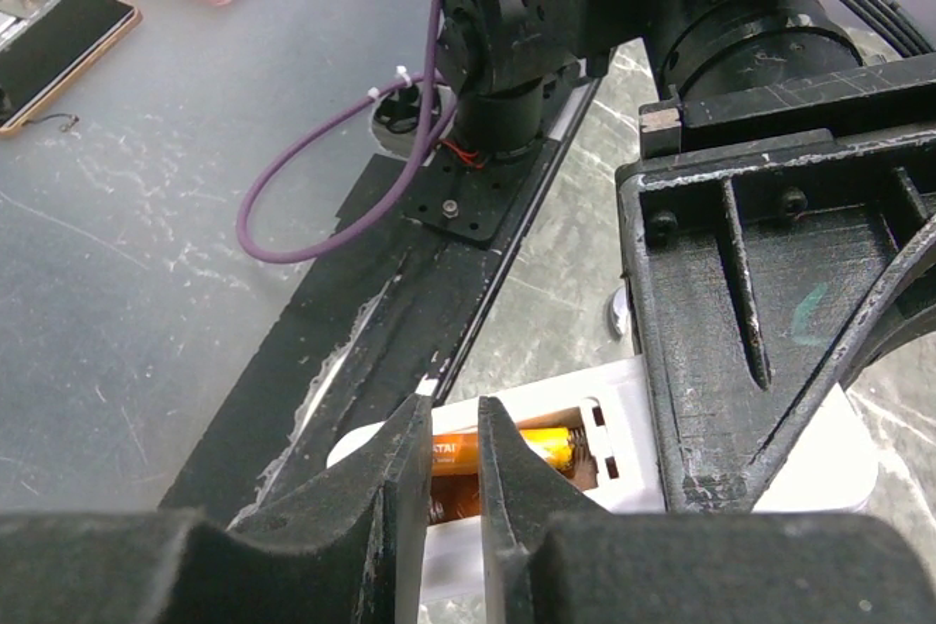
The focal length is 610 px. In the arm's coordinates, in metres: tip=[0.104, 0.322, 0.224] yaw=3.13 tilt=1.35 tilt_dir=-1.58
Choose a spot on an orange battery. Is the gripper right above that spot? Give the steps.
Orange battery: pixel (450, 461)
Spot straight below the gripper: (453, 420)
Gap right in the image ≈ -0.001 m
Gap up in the image ≈ -0.011 m
Image right, in the arm's axes = (cos(yaw), sin(yaw)) = (cos(3.13), sin(3.13)) = (-1.000, 0.012)
Image up, in the arm's axes = (-sin(yaw), cos(yaw)) = (-0.012, -1.000)
Move = gap right × image right + gap up × image up = -0.001 × (-1.000, 0.012) + (-0.011) × (-0.012, -1.000) = (0.001, 0.011) m
New position = tip + move = (0.104, 0.322) + (0.001, 0.011) = (0.105, 0.333) m
Length of the move = √(0.001² + 0.011²) = 0.011 m
Lined up (within 0.02 m)? 0.011 < 0.02, so yes
